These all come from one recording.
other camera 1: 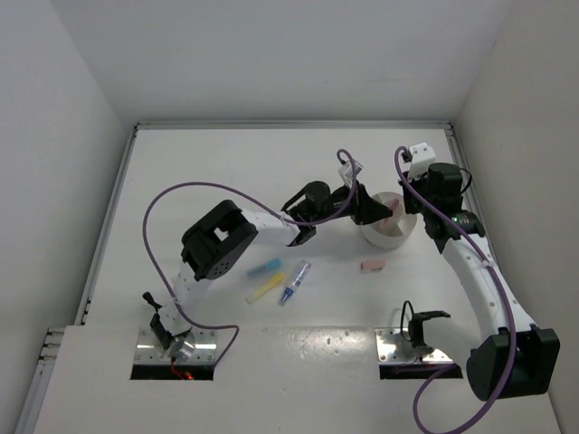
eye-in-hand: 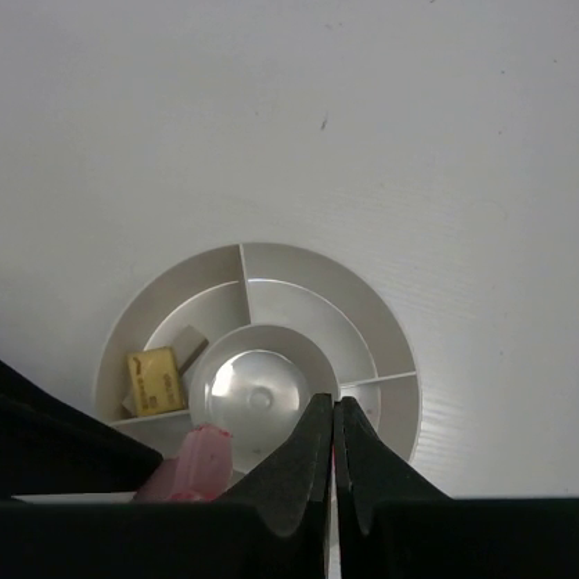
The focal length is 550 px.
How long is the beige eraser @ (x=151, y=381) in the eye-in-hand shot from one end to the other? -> About 0.030 metres
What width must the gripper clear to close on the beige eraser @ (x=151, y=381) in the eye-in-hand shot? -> About 0.021 metres
